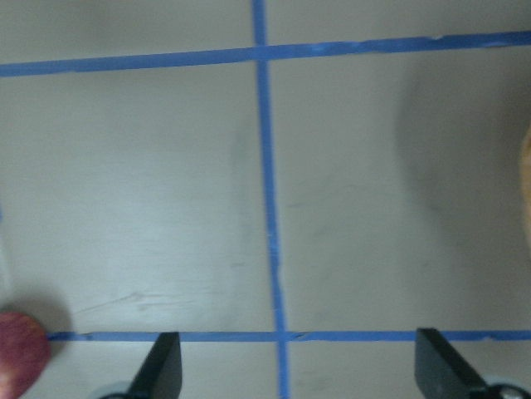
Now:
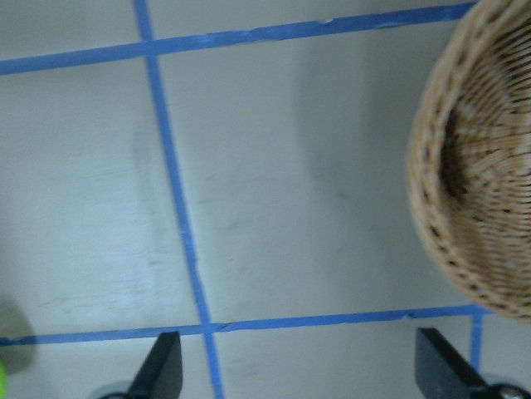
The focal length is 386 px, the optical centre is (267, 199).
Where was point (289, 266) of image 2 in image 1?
[372, 277]
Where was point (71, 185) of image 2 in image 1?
[165, 182]
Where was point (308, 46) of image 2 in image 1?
[416, 60]
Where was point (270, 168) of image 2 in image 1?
[365, 176]
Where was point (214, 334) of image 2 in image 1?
[288, 343]
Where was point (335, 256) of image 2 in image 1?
[421, 270]
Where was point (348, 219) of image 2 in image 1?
[438, 232]
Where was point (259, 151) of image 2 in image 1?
[356, 159]
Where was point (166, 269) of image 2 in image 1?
[247, 272]
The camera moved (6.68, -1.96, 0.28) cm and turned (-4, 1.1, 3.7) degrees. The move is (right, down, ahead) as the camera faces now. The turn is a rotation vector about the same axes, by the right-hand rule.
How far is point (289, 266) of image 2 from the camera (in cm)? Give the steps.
Same point in image 1: (372, 277)
Lens distortion: small
Corrected for the turn = (372, 277) rotated by (4, -1.1, -3.7) degrees = (367, 242)
Disparity in x = 367 - 289 = 78 px
Pixels from centre = 367 - 267 = 100 px
Depth = (focal length × move right - pixels from centre × move ahead) / disparity = (386 × 6.68 - 100 × 0.28) / 78 = (2578.48 - 28) / 78 = 2550.48 / 78 = 32.7 cm
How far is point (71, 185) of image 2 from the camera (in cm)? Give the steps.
Same point in image 1: (165, 182)
Lens distortion: small
Corrected for the turn = (165, 182) rotated by (4, -1.1, -3.7) degrees = (155, 162)
Disparity in x = 155 - 71 = 84 px
Pixels from centre = 155 - 267 = -112 px
Depth = (focal length × move right - pixels from centre × move ahead) / disparity = (386 × 6.68 - (-112) × 0.28) / 84 = (2578.48 - (-31.36)) / 84 = 2609.84 / 84 = 31.1 cm
